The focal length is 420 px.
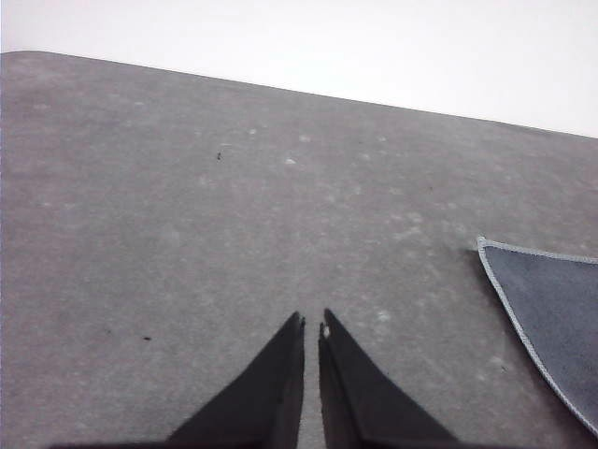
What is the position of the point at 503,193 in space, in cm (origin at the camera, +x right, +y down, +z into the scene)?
(22.9, -3.7, 50.8)

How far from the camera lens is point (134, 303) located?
270mm

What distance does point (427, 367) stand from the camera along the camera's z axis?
0.874 feet

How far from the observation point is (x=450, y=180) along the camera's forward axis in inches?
20.30

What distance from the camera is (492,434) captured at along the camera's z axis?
0.23 metres

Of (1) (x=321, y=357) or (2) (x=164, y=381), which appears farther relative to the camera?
(2) (x=164, y=381)

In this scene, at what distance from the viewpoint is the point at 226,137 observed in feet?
1.67

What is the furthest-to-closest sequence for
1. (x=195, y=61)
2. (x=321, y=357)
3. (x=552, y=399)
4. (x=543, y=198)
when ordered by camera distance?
1. (x=195, y=61)
2. (x=543, y=198)
3. (x=552, y=399)
4. (x=321, y=357)

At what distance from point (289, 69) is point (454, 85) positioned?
0.28 metres

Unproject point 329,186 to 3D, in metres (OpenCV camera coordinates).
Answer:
(0.019, -0.039, 0.448)

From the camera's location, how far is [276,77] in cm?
69.8

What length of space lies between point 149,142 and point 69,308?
249 mm

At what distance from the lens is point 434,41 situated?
0.68m

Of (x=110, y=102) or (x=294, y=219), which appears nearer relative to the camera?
(x=294, y=219)

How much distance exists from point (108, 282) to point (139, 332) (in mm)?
50

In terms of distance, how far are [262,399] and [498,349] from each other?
255 millimetres

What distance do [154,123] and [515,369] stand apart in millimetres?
448

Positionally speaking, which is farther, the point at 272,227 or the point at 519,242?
the point at 519,242

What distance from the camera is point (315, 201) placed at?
41.7 centimetres

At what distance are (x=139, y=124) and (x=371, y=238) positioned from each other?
30.8 cm

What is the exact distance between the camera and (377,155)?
541 mm

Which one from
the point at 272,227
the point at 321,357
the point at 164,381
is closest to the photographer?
the point at 321,357

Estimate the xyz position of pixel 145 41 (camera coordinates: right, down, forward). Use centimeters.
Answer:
(-25.8, -28.3, 66.4)
